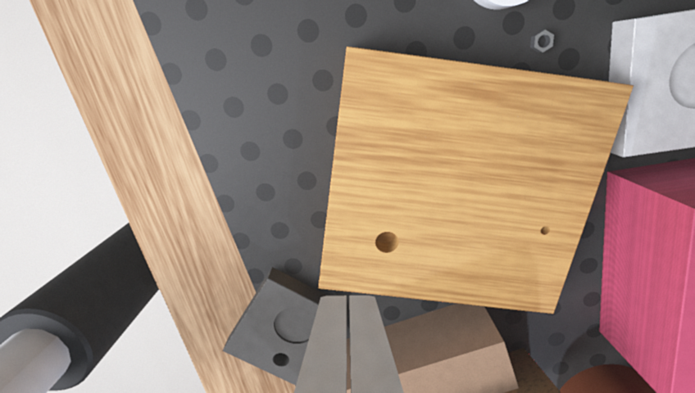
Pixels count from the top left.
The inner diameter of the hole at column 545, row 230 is 7mm.
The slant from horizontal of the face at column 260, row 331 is 0°.
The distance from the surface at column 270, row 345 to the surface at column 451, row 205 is 199mm.
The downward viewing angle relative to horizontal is 71°.
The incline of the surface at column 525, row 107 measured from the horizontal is 0°.
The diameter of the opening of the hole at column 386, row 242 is 18mm.
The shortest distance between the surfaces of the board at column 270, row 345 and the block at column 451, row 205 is 22mm.
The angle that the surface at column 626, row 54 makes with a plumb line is 0°.
